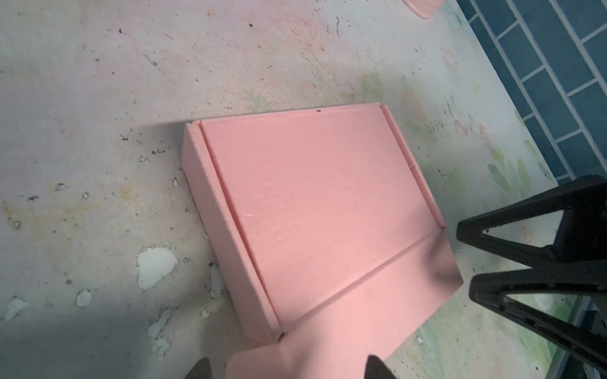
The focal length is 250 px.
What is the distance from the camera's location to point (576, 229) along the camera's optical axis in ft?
0.571

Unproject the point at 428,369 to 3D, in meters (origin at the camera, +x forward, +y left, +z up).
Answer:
(0.192, -0.098, -0.133)

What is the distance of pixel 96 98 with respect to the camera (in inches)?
5.76

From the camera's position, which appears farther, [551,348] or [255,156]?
[551,348]

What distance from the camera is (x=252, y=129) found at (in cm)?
14.0

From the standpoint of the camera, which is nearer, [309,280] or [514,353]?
[309,280]

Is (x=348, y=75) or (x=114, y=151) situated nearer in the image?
(x=114, y=151)

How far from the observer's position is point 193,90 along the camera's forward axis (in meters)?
0.180

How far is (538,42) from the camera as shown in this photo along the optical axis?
1.762ft

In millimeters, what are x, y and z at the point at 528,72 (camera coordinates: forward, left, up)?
(554, -432, 205)

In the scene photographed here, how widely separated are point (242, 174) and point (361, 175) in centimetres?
8.2

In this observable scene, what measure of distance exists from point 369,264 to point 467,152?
0.933ft

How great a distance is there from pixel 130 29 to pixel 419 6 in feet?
1.330

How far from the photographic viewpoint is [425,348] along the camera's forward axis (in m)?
0.198

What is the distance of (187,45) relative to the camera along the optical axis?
19.3 cm

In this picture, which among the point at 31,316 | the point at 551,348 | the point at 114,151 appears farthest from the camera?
the point at 551,348

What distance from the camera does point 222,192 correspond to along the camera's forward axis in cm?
11.9

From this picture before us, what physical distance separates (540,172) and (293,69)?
47.2 centimetres

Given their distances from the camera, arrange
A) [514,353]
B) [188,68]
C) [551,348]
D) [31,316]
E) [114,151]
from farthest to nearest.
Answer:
[551,348], [514,353], [188,68], [114,151], [31,316]

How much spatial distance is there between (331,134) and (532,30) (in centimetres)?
59.5

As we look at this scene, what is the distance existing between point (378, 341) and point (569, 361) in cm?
32.3

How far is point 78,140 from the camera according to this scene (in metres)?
0.133

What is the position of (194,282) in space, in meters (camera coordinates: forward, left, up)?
(0.133, 0.061, -0.049)
